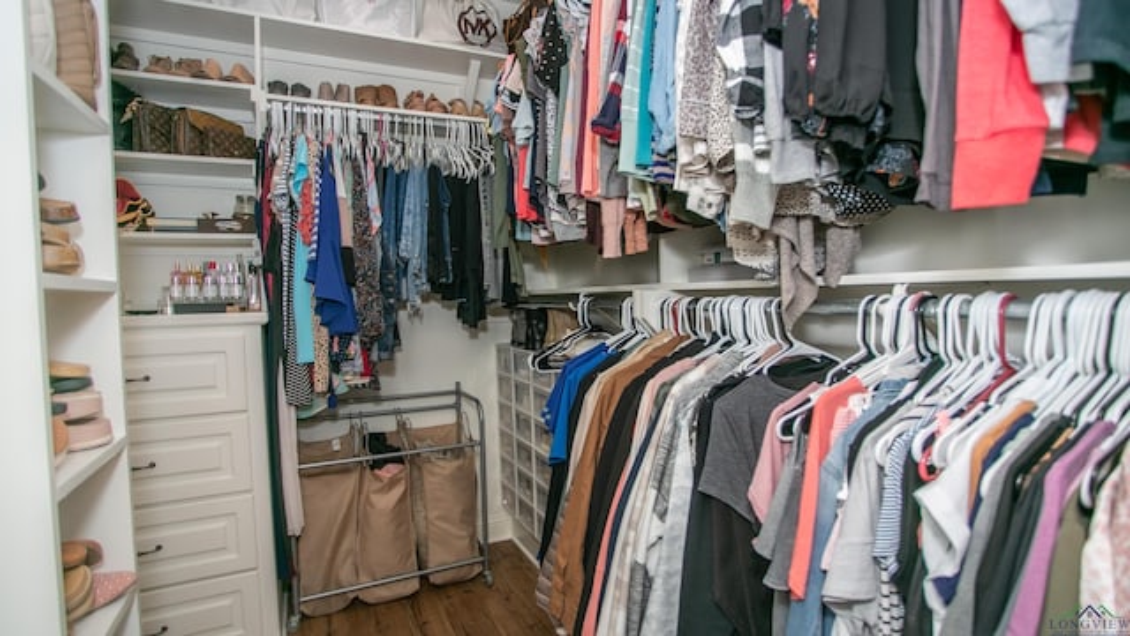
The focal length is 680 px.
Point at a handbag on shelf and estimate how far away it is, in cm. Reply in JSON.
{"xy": [209, 135], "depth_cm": 243.6}
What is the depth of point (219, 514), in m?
2.271
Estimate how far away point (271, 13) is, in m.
2.493
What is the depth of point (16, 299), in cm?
119.8
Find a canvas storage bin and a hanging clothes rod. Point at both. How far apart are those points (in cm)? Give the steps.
Canvas storage bin: at (329, 523), depth: about 257.6 cm
Hanging clothes rod: at (373, 110), depth: about 258.0 cm
Gap in the image plane: about 158.5 cm
Depth gap = 258.0 - 257.6 = 0.4 cm
Straight-line distance = sqrt(gap in the image plane^2 + depth gap^2) = sqrt(158.5^2 + 0.4^2) = 158.5 cm
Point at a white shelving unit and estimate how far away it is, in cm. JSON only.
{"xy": [523, 444], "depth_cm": 294.0}
